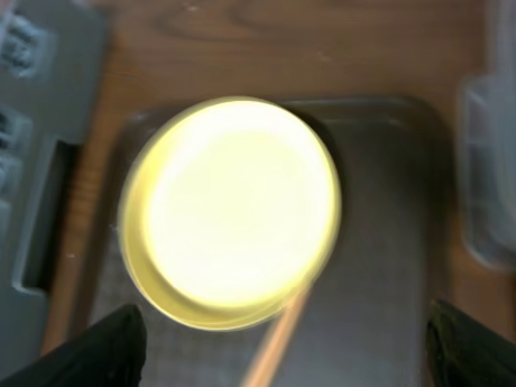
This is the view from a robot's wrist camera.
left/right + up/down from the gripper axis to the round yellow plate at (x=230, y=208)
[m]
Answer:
0.041 m left, then 0.060 m down
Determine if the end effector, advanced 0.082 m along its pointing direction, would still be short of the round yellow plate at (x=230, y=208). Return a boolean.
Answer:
True
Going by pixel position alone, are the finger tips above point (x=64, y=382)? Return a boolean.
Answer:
True
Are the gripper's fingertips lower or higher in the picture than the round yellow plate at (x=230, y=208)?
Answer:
Lower
